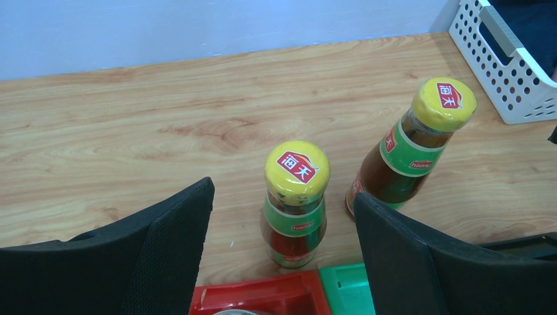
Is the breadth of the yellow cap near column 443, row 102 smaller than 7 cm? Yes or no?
Yes
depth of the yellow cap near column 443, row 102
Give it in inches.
6.2 in
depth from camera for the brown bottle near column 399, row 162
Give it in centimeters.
19.9 cm
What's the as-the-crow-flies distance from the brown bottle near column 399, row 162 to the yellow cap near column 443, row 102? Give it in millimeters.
55 mm
